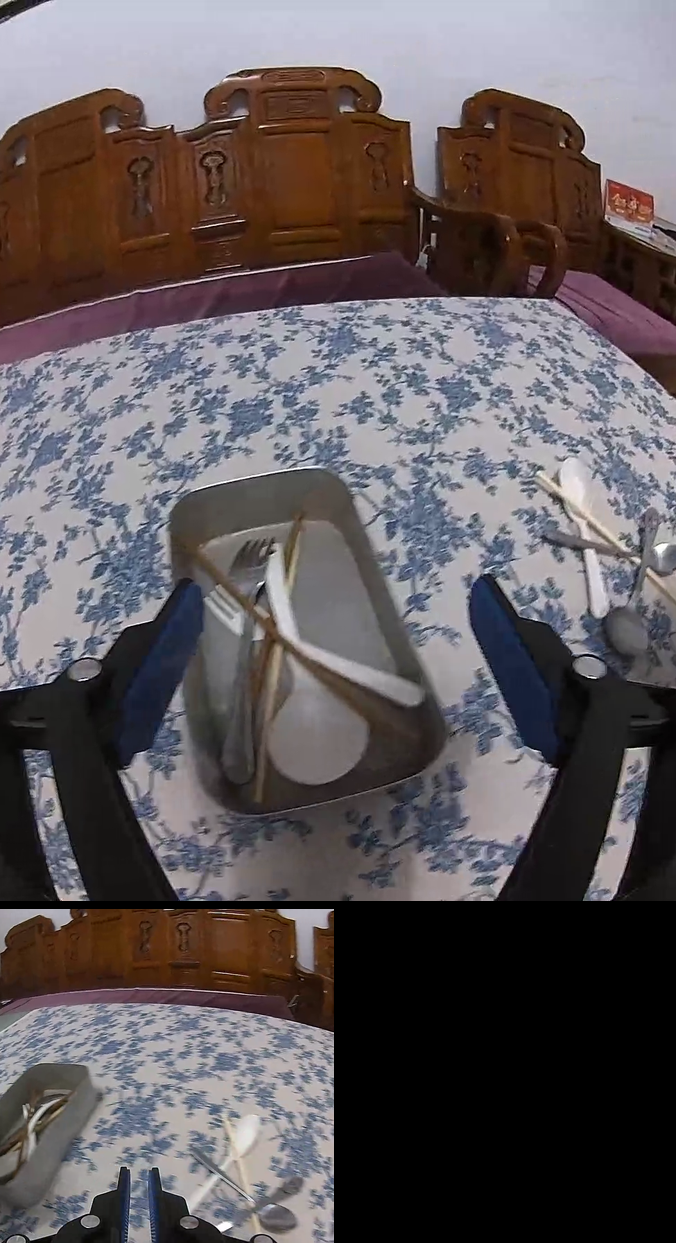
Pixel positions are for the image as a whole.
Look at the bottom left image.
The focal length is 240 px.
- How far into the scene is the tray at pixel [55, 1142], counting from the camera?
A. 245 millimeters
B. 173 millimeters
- A
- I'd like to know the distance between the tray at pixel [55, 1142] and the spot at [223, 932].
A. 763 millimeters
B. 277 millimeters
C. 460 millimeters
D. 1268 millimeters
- D
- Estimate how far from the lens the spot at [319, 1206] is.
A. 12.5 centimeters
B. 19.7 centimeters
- B
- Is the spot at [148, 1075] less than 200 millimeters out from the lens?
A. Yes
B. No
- B
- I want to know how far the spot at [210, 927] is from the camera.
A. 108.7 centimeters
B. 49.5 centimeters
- A
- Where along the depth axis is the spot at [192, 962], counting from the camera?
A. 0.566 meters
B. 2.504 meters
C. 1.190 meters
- C
